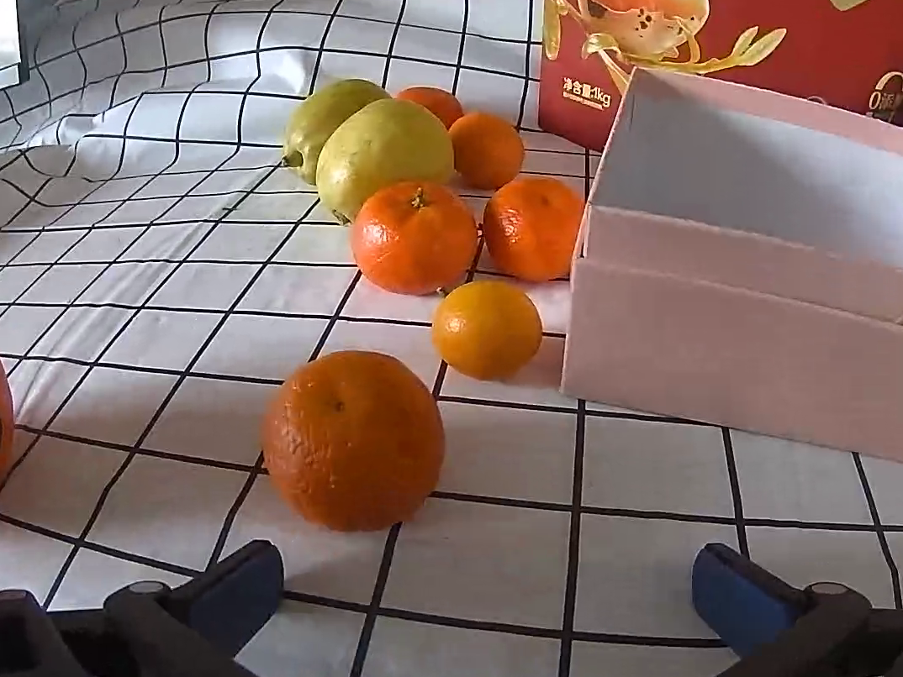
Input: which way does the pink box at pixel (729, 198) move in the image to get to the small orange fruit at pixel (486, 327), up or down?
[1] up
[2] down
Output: 2
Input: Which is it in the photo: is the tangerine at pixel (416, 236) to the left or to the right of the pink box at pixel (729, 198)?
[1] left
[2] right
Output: 1
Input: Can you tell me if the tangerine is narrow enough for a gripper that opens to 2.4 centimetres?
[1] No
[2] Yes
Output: 1
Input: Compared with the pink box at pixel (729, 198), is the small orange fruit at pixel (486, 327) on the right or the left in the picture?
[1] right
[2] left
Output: 2
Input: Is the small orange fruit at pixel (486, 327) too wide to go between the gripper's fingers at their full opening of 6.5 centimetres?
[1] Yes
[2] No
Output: 2
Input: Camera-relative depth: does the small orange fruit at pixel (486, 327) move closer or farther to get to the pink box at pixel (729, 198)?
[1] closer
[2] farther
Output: 2
